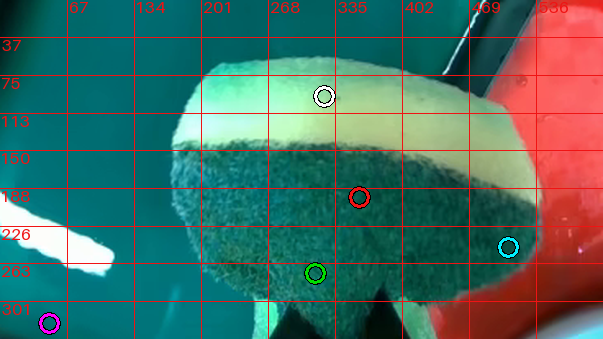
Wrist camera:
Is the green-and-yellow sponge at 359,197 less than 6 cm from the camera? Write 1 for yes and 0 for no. 0
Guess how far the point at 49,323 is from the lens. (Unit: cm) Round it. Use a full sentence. Looking through the camera, the point at 49,323 is about 26 cm away.
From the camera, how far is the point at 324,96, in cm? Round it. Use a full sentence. The camera is separated from the point at 324,96 by 8 cm.
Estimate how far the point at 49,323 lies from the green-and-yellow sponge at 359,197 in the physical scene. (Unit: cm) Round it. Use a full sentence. The estimated distance from the point at 49,323 to the green-and-yellow sponge at 359,197 is 24 cm.
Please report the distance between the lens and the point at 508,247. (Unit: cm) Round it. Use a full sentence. Looking through the camera, the point at 508,247 is about 8 cm away.
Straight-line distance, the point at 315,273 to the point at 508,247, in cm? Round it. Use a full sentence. The estimated distance from the point at 508,247 to the point at 315,273 is 3 cm.
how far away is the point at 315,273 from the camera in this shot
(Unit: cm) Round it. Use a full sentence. In camera coordinates, the point at 315,273 has a depth of 8 cm.
